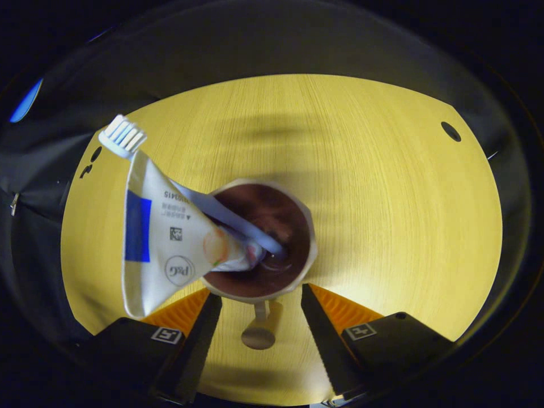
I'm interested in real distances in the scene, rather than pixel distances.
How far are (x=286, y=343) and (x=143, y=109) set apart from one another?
590mm

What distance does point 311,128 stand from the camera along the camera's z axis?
225 millimetres

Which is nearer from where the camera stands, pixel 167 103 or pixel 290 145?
pixel 290 145

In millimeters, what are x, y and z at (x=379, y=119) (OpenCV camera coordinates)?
(169, -147, 218)

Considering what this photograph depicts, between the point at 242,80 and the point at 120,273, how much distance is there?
0.455 metres

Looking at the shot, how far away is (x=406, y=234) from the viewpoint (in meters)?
0.170

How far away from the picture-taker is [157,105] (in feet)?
0.988

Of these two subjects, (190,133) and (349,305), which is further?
(190,133)

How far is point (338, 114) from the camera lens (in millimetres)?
228

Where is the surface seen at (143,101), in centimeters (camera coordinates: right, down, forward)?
(-28.7, -27.5, 27.7)

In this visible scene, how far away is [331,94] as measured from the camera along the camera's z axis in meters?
0.242

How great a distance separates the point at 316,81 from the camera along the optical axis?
0.255 meters

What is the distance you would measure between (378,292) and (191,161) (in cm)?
30.9

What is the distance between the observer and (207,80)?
10.35 inches

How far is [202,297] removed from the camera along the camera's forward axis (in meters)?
0.103

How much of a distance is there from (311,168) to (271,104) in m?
0.143

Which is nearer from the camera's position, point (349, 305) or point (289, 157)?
point (349, 305)
